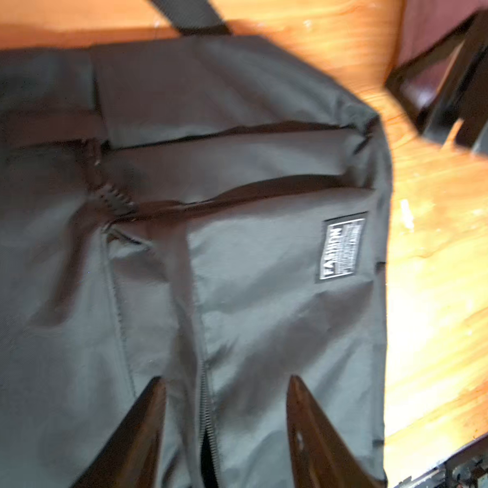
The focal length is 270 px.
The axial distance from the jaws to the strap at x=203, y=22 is 153 millimetres.
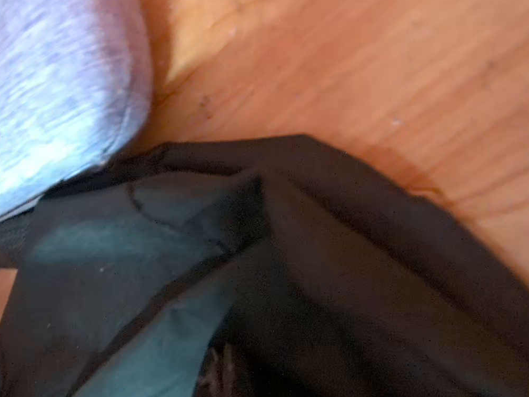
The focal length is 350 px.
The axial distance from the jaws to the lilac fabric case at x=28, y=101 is 30 millimetres.
